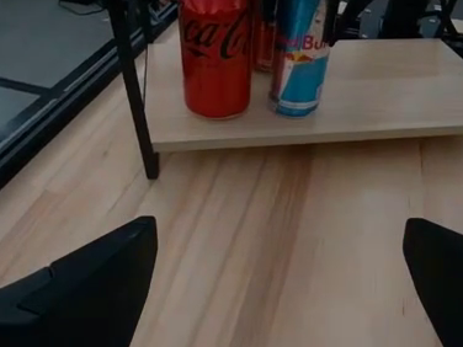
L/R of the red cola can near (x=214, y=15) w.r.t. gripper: left
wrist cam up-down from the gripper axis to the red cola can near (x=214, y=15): up by 62 mm
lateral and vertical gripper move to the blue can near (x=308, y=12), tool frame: right by 40 mm, up by 65 mm
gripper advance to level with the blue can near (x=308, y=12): 272 mm
